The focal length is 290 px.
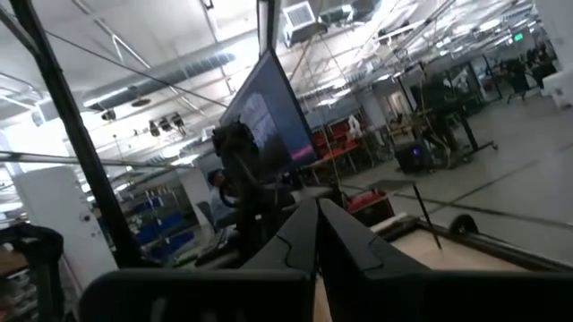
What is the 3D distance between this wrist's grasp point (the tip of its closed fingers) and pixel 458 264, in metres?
0.582

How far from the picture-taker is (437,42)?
5.035m

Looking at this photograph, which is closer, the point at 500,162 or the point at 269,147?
the point at 269,147

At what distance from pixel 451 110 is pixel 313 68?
2.478 metres

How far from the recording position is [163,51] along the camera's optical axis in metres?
3.830

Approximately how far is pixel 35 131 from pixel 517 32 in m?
7.427

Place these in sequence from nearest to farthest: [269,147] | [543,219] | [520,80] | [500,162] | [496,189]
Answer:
1. [269,147]
2. [543,219]
3. [496,189]
4. [500,162]
5. [520,80]

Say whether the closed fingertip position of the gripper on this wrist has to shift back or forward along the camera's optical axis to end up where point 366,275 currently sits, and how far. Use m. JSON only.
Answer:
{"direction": "back", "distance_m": 0.053}

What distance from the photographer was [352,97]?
5.231m

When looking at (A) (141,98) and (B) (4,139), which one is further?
(A) (141,98)

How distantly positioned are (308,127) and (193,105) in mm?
4486

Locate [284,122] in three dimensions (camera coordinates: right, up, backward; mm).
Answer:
(-24, 156, -1115)

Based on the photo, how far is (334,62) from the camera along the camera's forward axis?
5.151 m

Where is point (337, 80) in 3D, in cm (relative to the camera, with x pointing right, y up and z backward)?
(83.7, 148.3, -520.2)

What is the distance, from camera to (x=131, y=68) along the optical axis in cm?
387.3

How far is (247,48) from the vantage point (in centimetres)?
413.6

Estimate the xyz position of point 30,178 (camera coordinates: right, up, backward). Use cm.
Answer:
(-359.7, -20.6, -397.6)

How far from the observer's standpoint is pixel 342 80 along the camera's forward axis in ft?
17.068

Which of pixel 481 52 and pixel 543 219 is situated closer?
pixel 543 219

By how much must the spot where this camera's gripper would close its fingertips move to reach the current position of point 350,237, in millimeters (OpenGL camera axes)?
(5, 0, 36)

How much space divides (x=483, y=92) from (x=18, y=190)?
725.2 centimetres

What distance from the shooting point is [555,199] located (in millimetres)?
2540

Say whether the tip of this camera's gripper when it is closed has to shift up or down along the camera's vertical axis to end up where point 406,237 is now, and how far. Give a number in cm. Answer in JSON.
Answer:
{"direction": "down", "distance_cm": 18.7}

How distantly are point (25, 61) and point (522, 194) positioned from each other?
522.6 cm

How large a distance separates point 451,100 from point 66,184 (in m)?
6.295

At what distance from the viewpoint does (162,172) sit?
4.923 metres

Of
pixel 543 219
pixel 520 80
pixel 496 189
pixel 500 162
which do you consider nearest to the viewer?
pixel 543 219
